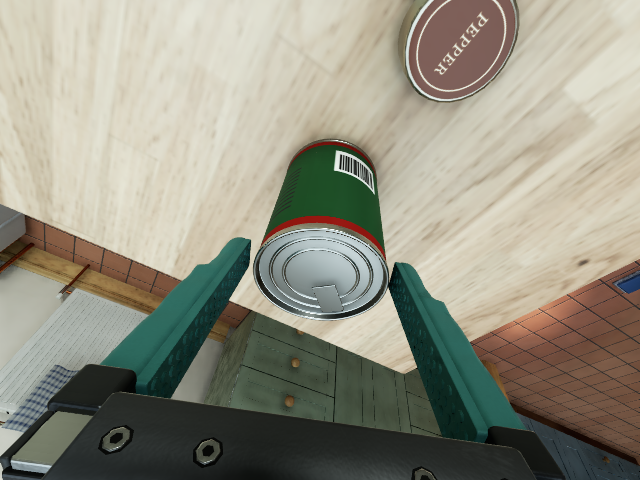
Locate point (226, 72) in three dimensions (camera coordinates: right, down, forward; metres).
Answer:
(-0.063, -0.113, 0.198)

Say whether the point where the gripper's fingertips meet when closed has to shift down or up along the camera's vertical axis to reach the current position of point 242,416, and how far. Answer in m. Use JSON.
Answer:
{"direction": "down", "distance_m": 0.020}

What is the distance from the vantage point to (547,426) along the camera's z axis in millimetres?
2421

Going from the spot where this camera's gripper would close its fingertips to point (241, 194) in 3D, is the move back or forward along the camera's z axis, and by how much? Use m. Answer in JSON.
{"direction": "forward", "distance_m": 0.094}

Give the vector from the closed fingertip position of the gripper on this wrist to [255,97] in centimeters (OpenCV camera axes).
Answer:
(-4.6, -11.4, 4.0)

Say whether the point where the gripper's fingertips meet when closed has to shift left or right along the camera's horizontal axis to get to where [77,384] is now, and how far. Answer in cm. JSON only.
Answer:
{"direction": "left", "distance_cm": 5.4}

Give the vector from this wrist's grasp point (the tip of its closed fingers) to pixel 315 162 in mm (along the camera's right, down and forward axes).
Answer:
(-4, -65, 27)

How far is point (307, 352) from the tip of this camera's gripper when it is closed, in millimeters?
1562

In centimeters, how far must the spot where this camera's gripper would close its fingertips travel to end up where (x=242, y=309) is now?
188.6

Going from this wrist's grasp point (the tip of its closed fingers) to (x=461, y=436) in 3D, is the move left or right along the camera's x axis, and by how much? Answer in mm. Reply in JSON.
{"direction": "right", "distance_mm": 37}

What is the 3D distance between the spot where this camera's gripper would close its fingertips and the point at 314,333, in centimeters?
25.7

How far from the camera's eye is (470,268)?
0.971 feet

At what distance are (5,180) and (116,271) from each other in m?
1.797

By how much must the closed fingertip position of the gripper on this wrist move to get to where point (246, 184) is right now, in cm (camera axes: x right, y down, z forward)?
(-6.5, -6.2, 8.7)

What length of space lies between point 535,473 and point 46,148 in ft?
1.173

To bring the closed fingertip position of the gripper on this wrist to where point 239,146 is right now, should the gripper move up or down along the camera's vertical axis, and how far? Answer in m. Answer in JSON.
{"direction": "up", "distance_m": 0.088}

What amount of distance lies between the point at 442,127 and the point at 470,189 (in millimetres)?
60

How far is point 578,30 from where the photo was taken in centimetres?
16.8

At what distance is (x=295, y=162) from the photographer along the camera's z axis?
21.5 centimetres

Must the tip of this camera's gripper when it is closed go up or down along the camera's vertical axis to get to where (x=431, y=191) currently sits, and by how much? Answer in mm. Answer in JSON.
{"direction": "up", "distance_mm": 54}
